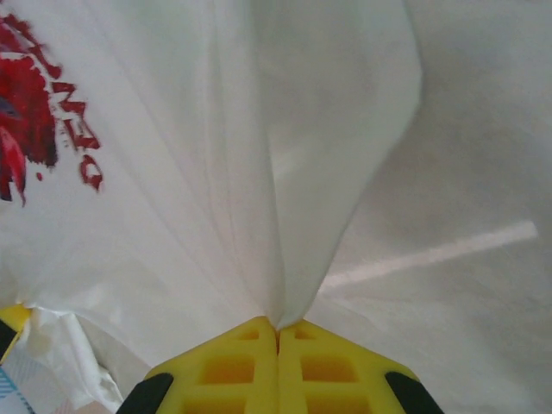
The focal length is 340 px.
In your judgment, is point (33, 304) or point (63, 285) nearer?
point (63, 285)

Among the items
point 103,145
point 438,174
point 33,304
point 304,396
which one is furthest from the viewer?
point 33,304

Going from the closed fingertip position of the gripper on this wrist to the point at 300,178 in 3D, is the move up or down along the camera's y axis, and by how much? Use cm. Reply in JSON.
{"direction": "up", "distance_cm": 5.2}

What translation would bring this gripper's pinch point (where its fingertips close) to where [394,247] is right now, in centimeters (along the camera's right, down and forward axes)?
(6.5, -1.4, 9.2)

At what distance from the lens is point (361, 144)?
0.562ft

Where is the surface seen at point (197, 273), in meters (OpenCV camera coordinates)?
(-0.058, 0.051, 0.265)

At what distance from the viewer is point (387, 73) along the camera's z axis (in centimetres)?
15.3

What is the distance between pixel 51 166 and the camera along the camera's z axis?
0.298 meters

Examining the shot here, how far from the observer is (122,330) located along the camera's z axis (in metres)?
0.352

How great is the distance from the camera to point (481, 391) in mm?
193

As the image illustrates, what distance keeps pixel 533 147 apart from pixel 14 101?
0.360 meters

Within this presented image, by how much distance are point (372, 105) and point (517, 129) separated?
0.061 m

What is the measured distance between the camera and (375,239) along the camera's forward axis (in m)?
0.188

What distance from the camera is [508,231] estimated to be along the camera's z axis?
15.6 centimetres

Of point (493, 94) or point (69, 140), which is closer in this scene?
point (493, 94)

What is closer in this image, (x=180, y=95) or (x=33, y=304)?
(x=180, y=95)

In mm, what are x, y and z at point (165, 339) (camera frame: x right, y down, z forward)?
(-103, 126, 324)

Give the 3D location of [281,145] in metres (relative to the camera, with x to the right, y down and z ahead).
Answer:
(0.005, -0.035, 0.191)

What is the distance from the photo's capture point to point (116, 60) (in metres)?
0.220

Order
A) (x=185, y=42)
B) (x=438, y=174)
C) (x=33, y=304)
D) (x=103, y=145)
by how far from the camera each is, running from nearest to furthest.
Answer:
(x=438, y=174)
(x=185, y=42)
(x=103, y=145)
(x=33, y=304)

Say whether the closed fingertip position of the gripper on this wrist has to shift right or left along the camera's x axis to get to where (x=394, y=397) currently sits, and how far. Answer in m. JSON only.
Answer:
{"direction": "right", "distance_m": 0.019}

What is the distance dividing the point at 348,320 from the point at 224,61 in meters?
0.173

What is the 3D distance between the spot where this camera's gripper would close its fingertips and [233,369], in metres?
0.023

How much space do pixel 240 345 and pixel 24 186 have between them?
353 millimetres

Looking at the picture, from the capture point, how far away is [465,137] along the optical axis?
0.489ft

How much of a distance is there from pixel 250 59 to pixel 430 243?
0.135 metres
